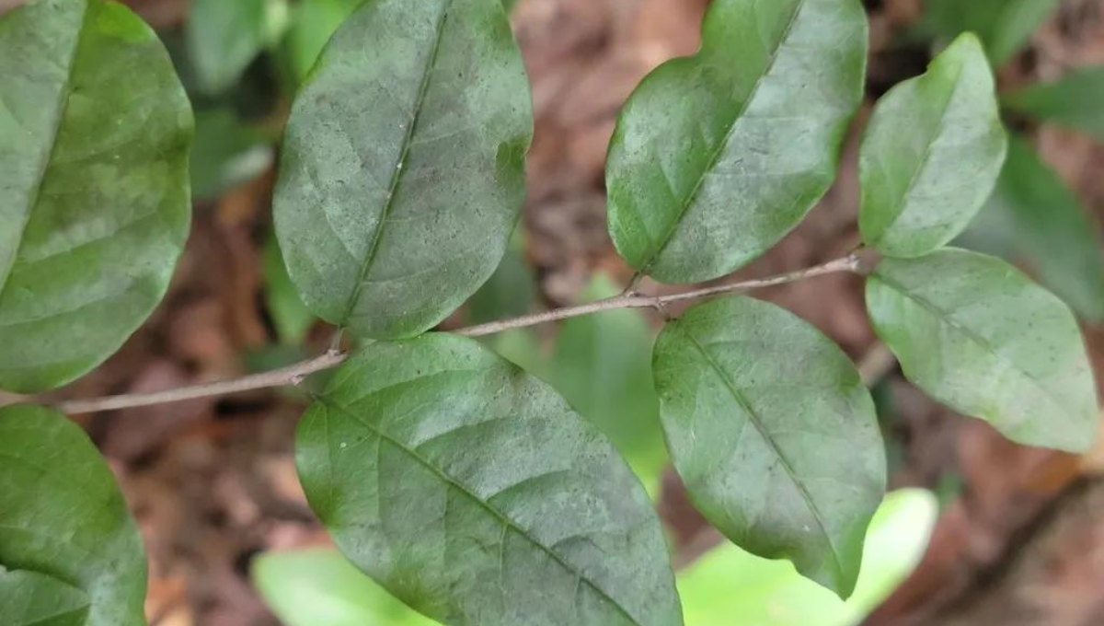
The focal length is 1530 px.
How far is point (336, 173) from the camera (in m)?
0.24
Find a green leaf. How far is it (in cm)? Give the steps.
Position in the image: (772, 434)
Edges: (696, 306), (854, 586)
Apparent span = √((854 - 696)² + (586 - 306)²) = 322 px
Actual span ≈ 5.3 cm
Depth = focal length × actual span / apparent span = 1530 × 5.3 / 322 = 25.2 cm
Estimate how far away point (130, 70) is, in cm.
23.7
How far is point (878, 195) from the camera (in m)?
0.27
